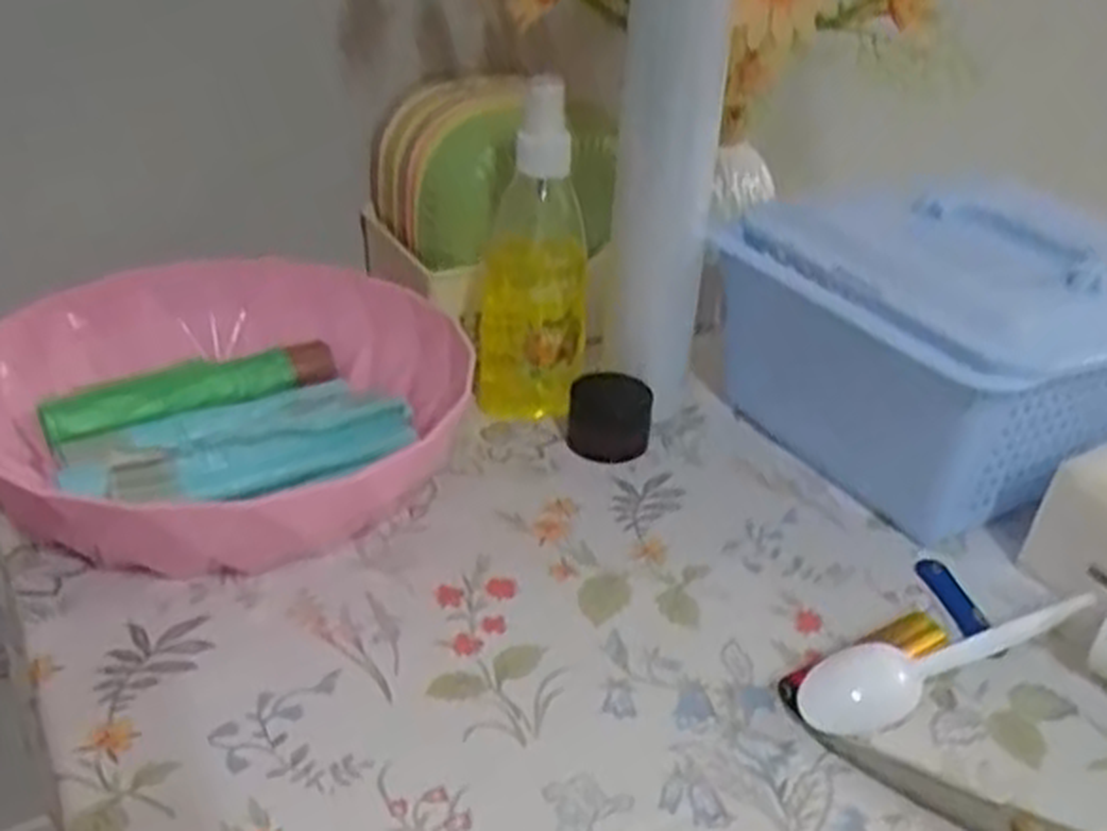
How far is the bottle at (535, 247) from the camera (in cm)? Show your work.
Opposite edges: (533, 78), (533, 419)
Actual size: about 18.1 cm
Size in pixels = 419 - 78 = 341 px
Focal length: about 1060 px
Depth = focal length * actual size / size in pixels = 1060 * 18.1 / 341 = 56.3 cm
